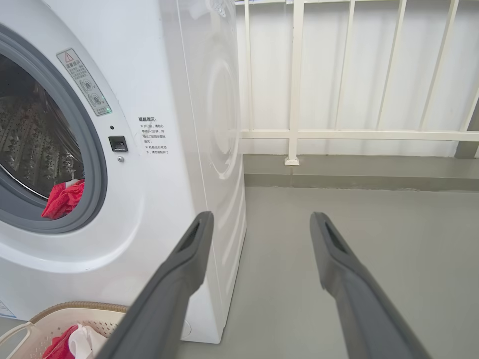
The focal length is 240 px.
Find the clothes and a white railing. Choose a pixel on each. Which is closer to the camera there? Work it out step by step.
Clothes: at (63, 199), depth ≈ 45.4 cm
White railing: at (383, 134), depth ≈ 121.2 cm
Compare the depths: 45.4 < 121.2
Closer to the camera: clothes
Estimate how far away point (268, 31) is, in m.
1.13
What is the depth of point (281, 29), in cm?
112.1
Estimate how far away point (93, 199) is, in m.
0.40
